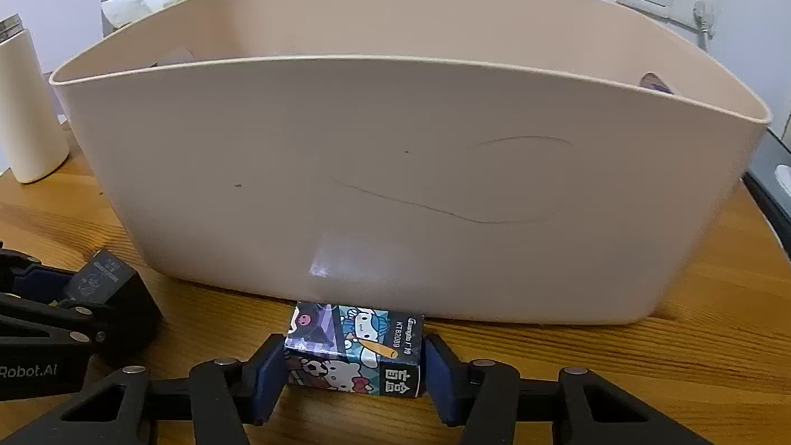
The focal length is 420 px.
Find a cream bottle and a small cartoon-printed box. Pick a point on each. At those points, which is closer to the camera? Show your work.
Cream bottle: pixel (19, 107), depth: about 26.2 cm
Small cartoon-printed box: pixel (356, 351), depth: about 13.1 cm
Compare the depths: 13.1 < 26.2
Answer: small cartoon-printed box
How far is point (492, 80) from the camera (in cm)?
9.2
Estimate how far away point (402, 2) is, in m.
0.256
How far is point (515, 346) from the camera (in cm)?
17.1
